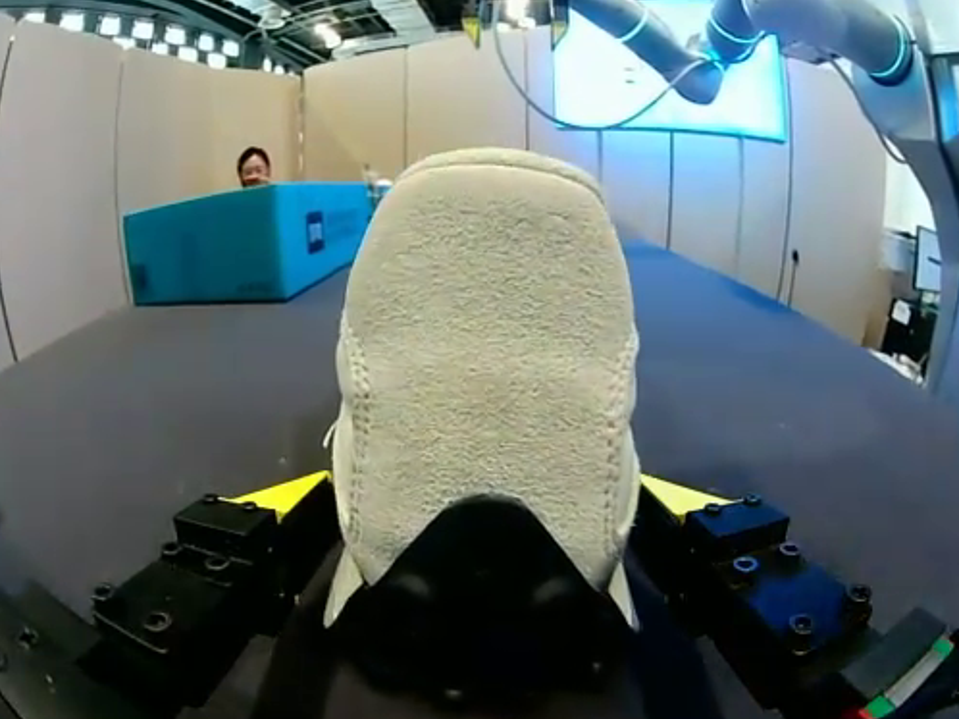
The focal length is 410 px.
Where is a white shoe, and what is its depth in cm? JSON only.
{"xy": [490, 340], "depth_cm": 6.5}
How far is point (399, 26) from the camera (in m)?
4.089
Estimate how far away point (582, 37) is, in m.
1.479
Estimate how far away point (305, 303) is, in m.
0.440
